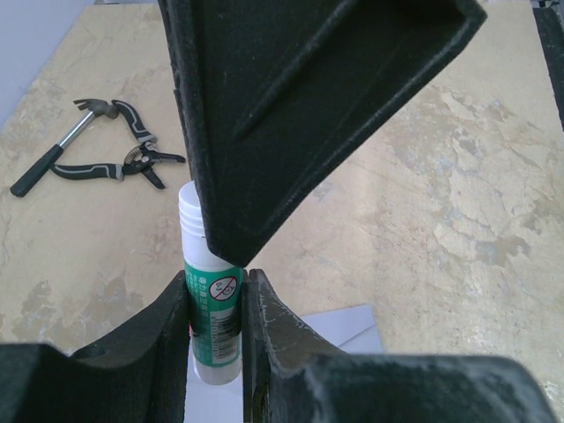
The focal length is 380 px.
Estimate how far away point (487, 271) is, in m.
0.338
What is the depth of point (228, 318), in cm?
13.0
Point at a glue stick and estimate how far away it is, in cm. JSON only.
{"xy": [214, 277], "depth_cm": 11.8}
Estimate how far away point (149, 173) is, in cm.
44.4
